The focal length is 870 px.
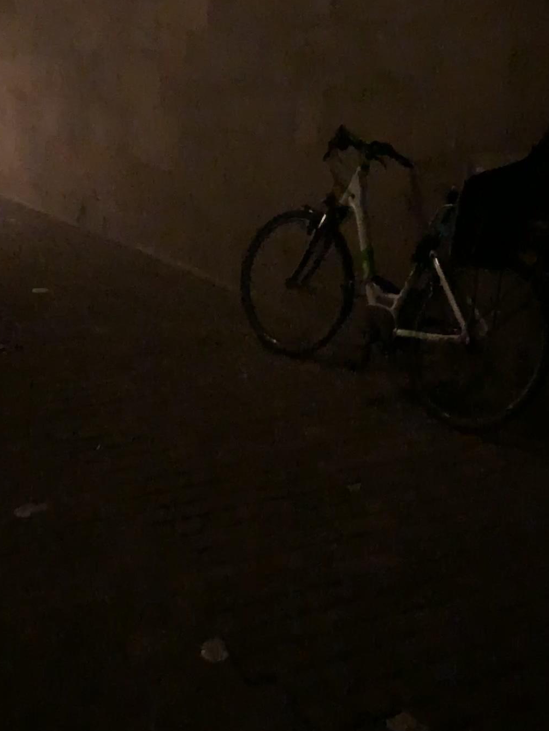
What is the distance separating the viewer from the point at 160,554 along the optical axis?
2.54 meters

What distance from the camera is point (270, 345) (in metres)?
4.35

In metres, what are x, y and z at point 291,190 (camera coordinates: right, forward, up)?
(0.10, 4.96, 0.99)

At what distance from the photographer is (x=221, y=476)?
303cm

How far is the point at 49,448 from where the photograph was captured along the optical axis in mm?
3239

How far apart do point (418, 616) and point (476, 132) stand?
2.37 meters

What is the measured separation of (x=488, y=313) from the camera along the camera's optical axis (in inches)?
147

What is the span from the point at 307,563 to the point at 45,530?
0.82 metres

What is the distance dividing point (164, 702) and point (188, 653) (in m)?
0.18

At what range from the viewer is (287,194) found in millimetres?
4997

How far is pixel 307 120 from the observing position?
4791 millimetres

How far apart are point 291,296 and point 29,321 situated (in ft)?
4.71

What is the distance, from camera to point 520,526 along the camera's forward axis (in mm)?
2717

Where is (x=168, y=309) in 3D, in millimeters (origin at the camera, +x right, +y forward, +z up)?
(-604, 5000, 320)

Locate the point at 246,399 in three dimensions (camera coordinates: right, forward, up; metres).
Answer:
(-0.12, 3.72, -0.14)

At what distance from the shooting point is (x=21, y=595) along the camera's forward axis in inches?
91.7

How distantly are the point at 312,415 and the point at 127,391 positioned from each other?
0.83 m
